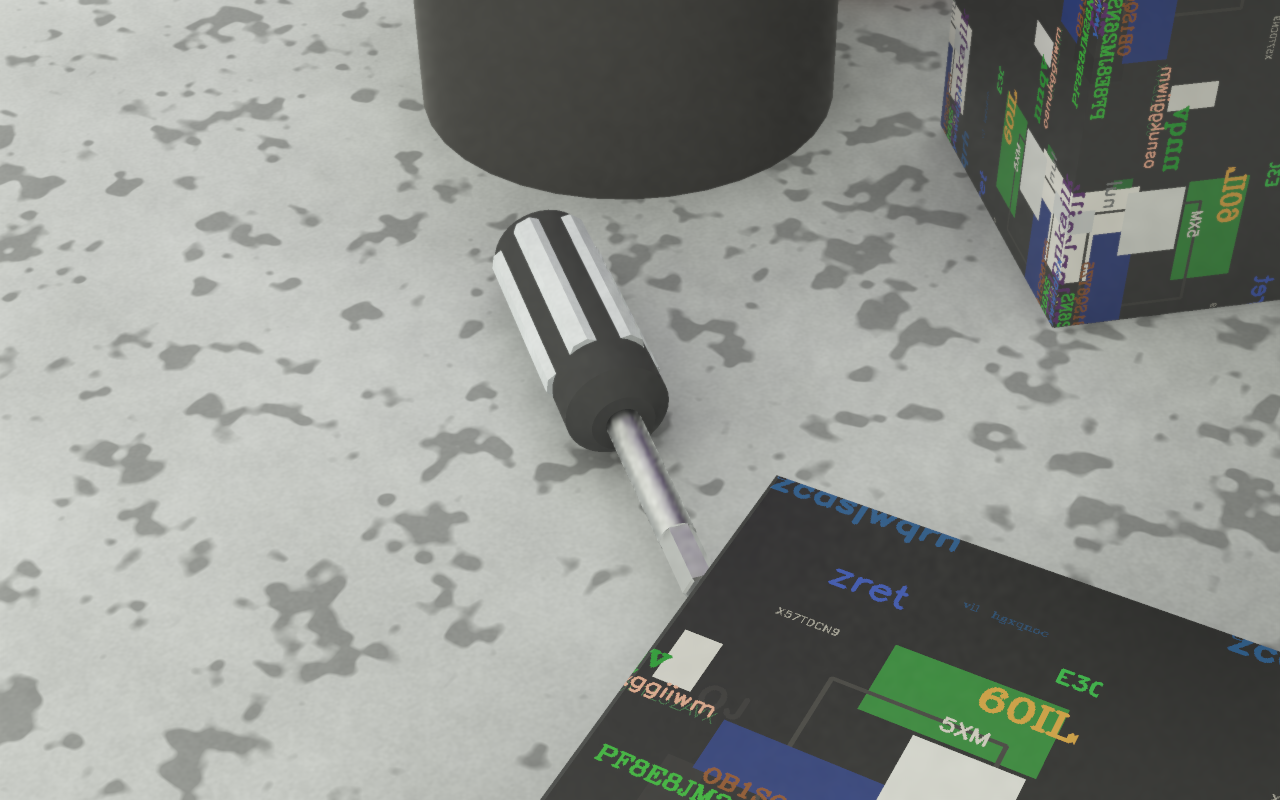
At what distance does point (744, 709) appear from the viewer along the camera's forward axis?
20.8cm

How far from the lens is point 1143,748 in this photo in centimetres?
20.3

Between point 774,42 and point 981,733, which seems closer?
point 981,733

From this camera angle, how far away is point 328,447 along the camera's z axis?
28.4cm

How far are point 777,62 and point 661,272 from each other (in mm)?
42

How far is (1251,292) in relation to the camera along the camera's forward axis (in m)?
0.305

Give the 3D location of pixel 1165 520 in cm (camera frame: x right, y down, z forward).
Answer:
(7.3, 1.7, 27.0)

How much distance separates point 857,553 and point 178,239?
149 millimetres

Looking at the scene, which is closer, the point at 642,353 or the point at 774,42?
the point at 642,353

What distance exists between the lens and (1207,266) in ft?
0.983

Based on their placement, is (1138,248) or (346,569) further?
(1138,248)

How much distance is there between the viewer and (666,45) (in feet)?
1.027

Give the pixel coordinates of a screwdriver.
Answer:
(596,365)

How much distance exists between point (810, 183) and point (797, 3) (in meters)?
0.031

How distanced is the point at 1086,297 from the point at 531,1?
9.9 cm

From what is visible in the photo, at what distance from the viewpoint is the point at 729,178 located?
334 millimetres

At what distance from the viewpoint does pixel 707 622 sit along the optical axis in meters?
0.218

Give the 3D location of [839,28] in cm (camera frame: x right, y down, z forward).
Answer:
(3.9, -7.2, 37.5)
